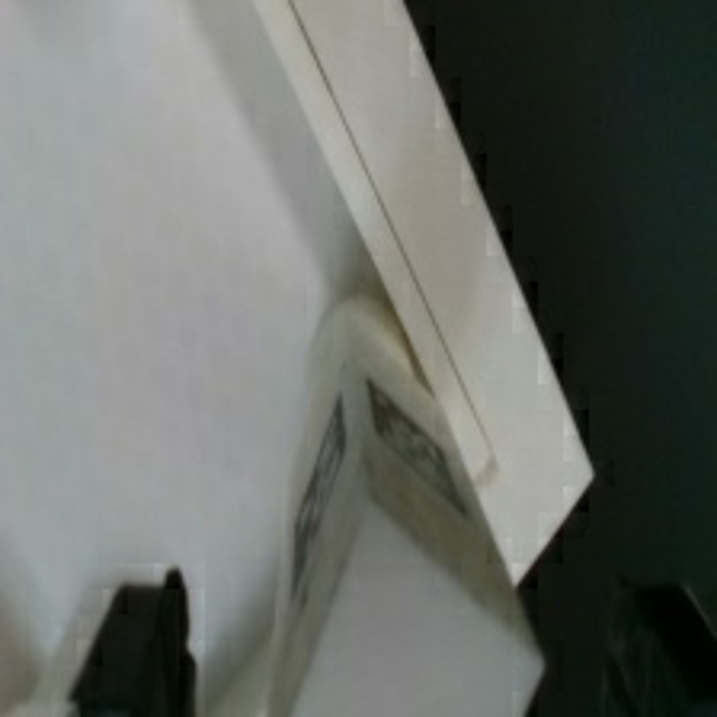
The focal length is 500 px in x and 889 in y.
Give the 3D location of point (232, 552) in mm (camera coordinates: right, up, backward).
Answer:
(-43, -36, -164)

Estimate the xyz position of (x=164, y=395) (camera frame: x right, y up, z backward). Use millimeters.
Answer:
(-61, -7, -155)

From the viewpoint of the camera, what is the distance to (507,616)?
0.074 metres

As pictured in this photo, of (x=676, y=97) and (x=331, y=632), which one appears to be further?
(x=676, y=97)

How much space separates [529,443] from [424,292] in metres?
0.039

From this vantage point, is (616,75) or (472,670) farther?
(616,75)

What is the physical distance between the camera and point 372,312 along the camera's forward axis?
0.145 m

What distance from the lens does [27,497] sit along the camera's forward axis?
0.157m

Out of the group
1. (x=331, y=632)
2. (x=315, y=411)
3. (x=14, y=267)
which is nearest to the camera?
(x=331, y=632)

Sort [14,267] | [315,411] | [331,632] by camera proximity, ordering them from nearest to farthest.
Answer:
[331,632]
[315,411]
[14,267]

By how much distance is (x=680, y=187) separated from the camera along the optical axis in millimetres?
159

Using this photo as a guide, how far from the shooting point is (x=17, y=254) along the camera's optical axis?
145 mm

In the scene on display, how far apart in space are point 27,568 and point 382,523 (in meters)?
0.145

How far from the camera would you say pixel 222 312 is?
152 mm

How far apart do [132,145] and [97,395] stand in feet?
0.144

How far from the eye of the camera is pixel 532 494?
141 mm

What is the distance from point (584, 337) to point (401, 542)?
0.118 meters

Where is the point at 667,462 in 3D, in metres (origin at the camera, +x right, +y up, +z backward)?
(0.104, -0.021, -0.174)

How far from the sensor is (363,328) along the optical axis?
0.134 metres

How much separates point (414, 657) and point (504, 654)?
0.013m

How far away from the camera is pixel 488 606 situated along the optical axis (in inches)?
2.85

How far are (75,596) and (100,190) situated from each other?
7.4cm
